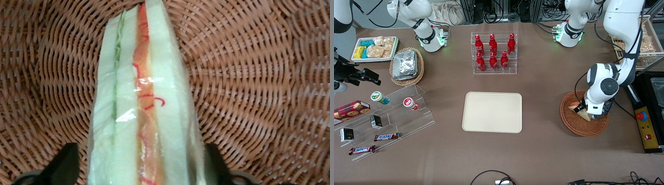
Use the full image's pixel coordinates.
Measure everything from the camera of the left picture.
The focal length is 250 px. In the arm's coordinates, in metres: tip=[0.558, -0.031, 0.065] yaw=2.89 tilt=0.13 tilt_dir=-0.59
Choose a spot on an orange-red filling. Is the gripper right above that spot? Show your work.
Orange-red filling: at (147, 124)
Going straight down, the gripper lands at: (143, 150)
Offset right in the picture ≈ 0.011 m
Offset up in the picture ≈ 0.031 m
Picture right, in the arm's axes = (cos(yaw), sin(yaw)) = (cos(2.89), sin(2.89)) = (-0.969, 0.249)
Picture up, in the arm's axes = (-sin(yaw), cos(yaw)) = (-0.249, -0.969)
Move = offset right × picture right + offset up × picture up = 0.011 × (-0.969, 0.249) + 0.031 × (-0.249, -0.969) = (-0.018, -0.027) m
Goal = tip + move = (0.558, -0.031) + (-0.018, -0.027) = (0.540, -0.058) m
Distance to move = √((-0.018)² + (-0.027)²) = 0.032 m
Lined up (within 0.02 m)? 0.032 ≥ 0.02, so no
